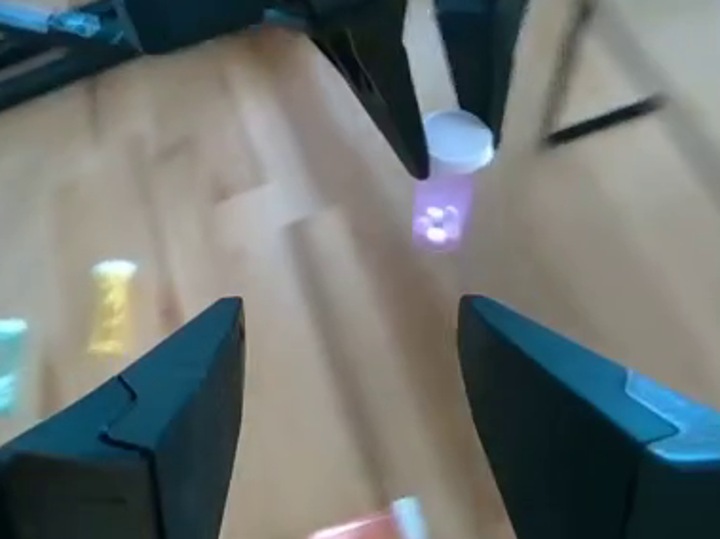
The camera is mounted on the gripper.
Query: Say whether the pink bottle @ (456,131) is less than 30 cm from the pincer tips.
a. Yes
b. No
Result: a
